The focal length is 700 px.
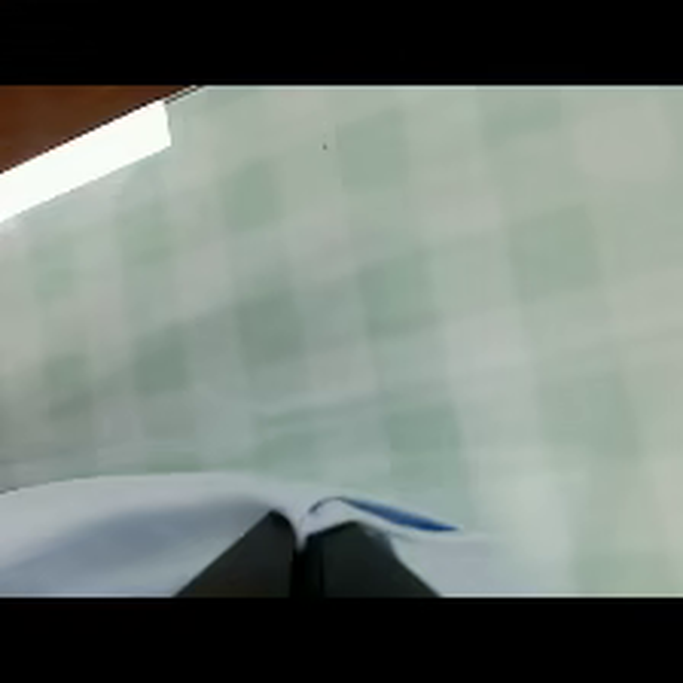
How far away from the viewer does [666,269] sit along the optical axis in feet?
1.05

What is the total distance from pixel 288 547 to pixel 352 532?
0.02 m

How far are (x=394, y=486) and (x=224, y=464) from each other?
0.11 m

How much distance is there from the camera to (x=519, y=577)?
34.1cm

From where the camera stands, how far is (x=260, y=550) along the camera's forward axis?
153 millimetres

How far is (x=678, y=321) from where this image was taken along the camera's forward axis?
317 mm

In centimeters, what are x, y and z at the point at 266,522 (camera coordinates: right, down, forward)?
(-0.7, 3.6, 17.3)

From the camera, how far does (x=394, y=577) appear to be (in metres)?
0.14

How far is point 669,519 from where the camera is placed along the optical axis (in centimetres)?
31.3

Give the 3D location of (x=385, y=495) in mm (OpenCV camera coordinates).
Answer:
(48, 62, 375)

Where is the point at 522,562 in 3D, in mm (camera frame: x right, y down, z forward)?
(110, 89, 341)

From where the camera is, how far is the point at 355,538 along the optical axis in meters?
0.16

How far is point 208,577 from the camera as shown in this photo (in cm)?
13.9

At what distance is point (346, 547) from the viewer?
0.511 feet
